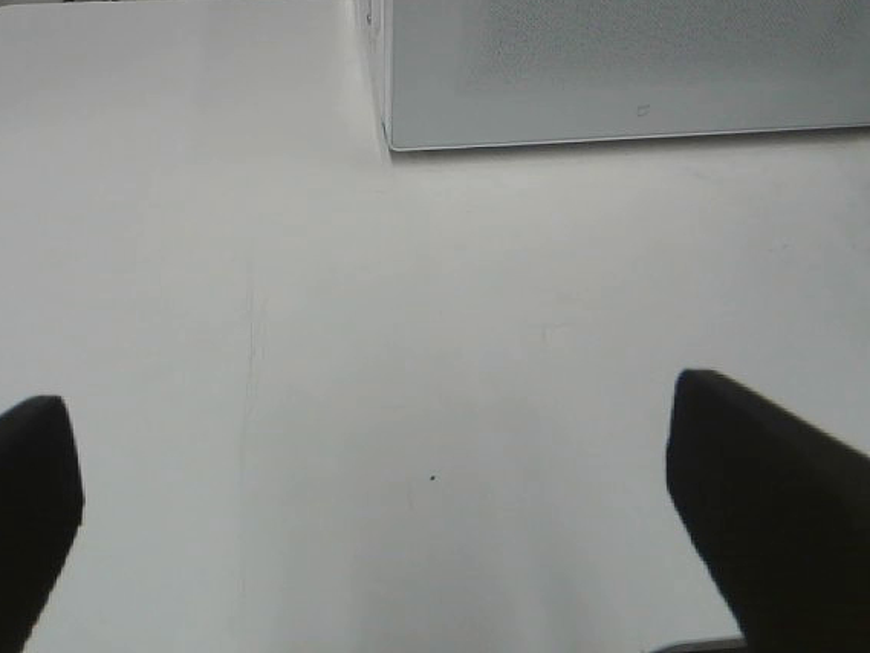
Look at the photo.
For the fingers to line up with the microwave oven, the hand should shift 0.092 m to the right.
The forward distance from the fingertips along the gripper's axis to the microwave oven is 0.380 m.
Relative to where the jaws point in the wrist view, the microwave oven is 0.035 m up.
